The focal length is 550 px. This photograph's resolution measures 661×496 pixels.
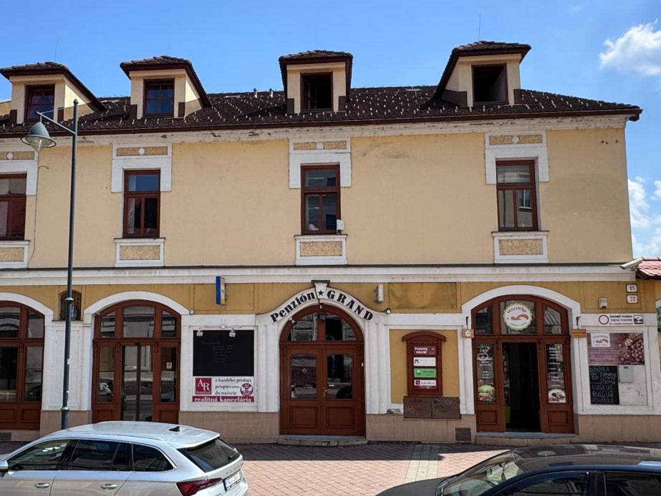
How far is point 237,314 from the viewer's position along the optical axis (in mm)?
13433

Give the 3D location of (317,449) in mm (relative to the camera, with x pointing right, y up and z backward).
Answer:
(-316, -4567, -12235)

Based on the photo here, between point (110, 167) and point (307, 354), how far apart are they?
23.1 feet

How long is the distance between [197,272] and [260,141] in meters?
3.71

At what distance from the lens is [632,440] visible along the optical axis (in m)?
12.9

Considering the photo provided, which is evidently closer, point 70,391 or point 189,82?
point 70,391

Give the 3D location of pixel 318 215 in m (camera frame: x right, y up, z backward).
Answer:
(-0.33, 0.82, -14.04)

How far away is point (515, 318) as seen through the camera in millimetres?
13544

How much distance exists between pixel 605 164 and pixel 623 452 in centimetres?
975

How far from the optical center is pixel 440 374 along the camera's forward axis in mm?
13131

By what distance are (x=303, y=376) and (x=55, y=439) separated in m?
7.19

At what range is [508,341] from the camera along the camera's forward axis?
13.5 meters

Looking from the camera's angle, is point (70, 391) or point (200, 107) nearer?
point (70, 391)

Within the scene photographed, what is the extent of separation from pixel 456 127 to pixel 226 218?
612 centimetres

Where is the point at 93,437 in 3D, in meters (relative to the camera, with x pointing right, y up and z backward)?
(-3.07, -2.45, -6.78)

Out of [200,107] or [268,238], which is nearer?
[268,238]

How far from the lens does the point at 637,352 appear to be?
13201 mm

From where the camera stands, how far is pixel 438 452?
11.9 meters

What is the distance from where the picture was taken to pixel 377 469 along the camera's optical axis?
10.5m

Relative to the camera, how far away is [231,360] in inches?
521

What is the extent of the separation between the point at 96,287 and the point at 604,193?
12641mm
